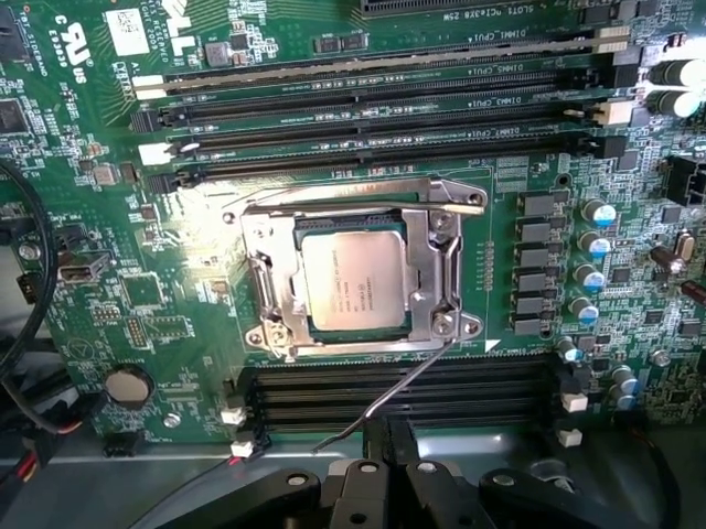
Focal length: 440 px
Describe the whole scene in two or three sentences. A green computer motherboard sits inside a grey metal case, with a processor in a metal socket frame near the middle. Long black memory slots run above and below the socket, and a thin metal lever sticks out from the frame toward the bottom. A black gripper reaches in from the bottom edge, and some dark cables are visible on the left.
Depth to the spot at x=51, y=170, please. Approximately 16.7 cm.
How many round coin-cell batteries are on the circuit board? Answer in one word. One
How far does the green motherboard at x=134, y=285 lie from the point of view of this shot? That's 18.8 cm.
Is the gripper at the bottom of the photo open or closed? The gripper is closed.
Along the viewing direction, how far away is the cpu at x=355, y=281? Maybe 17.2 cm.
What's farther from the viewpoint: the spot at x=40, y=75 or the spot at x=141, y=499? The spot at x=141, y=499 lies farther out.
